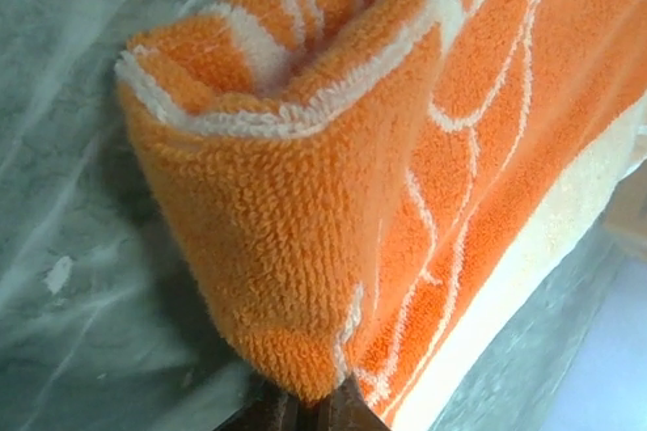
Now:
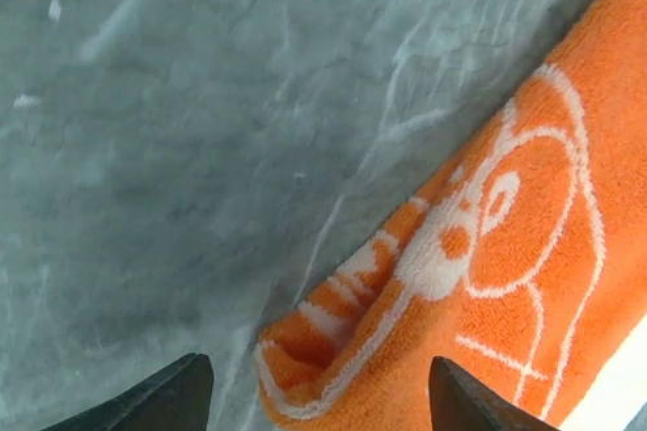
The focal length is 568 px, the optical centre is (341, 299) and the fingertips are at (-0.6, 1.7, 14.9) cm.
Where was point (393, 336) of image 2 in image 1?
[411, 63]
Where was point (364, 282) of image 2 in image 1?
out of view
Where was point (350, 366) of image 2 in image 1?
[361, 74]
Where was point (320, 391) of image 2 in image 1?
[302, 95]
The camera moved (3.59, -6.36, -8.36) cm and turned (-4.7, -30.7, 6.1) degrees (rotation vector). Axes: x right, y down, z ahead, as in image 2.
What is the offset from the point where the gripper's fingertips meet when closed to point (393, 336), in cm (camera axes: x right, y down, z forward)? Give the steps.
Match in image 1: (411, 63)
Lens distortion: small
Corrected for the turn = (411, 63) rotated by (4.7, 30.7, -6.1) degrees = (752, -89)
Shift in y = -89 - 336 = -425 px
Pixels from centre = -89 - 299 = -388 px
Depth = (focal length * move down - pixels from centre * move ahead) / shift = (568 * (-6.36) - (-388) * (-8.36)) / (-425) = (-3612.48 - 3243.68) / (-425) = -6856.16 / (-425) = 16.1 cm
Right of the camera = (x - centre x) * depth / focal length = (393 - 341) * 16.1 / 568 = 1.5 cm
Down from the camera = (y - centre y) * depth / focal length = (336 - 299) * 16.1 / 568 = 1.0 cm
Offset = (right, down, depth) - fingertips = (1.5, 1.0, 16.1) - (-0.6, 1.7, 14.9) = (2.1, -0.7, 1.2) cm
Between the fingers? maybe
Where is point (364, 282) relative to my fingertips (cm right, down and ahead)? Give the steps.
Match in image 1: out of view, so can't triangulate
Depth by eye ≈ 17.6 cm
Right of the camera = (x - centre x) * depth / focal length = (364 - 341) * 17.6 / 568 = 0.7 cm
Down from the camera = (y - centre y) * depth / focal length = (282 - 299) * 17.6 / 568 = -0.5 cm
Offset = (right, down, depth) - fingertips = (0.7, -0.5, 17.6) - (-0.6, 1.7, 14.9) = (1.3, -2.2, 2.7) cm
Between the fingers? no
